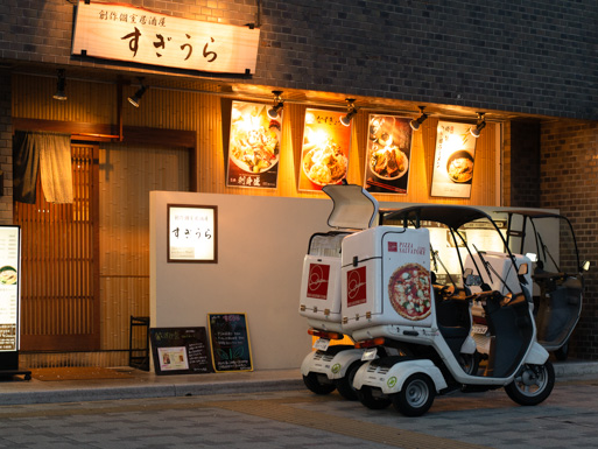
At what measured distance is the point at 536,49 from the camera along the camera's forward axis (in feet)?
51.3

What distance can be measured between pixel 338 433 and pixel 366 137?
291 inches

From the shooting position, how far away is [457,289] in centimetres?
1151

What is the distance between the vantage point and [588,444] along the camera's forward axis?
29.2 ft

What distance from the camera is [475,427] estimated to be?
32.4 feet

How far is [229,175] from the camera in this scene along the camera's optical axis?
48.3ft

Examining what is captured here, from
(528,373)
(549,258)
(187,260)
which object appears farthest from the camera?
(549,258)

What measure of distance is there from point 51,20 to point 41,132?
219 centimetres

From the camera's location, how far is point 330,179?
15.5 meters

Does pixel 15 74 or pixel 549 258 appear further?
pixel 549 258

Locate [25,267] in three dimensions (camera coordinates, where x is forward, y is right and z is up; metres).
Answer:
(13.69, -3.98, -0.63)

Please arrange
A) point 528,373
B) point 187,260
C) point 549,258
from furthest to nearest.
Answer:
point 549,258 > point 187,260 > point 528,373

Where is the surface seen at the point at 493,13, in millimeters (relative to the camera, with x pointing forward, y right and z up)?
(15256, 3137, 3401)

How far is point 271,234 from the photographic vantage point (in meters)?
14.3

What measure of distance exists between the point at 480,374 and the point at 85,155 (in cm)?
671

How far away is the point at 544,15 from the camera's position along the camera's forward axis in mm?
15747

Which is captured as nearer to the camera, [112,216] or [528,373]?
[528,373]

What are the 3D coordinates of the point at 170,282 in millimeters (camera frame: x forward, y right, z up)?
(13457, -1827, -831)

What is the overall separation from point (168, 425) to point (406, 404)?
265 cm

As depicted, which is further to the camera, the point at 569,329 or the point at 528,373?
the point at 569,329

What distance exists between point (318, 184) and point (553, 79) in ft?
14.2

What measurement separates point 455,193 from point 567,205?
1.94 meters

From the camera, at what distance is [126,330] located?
14264 millimetres
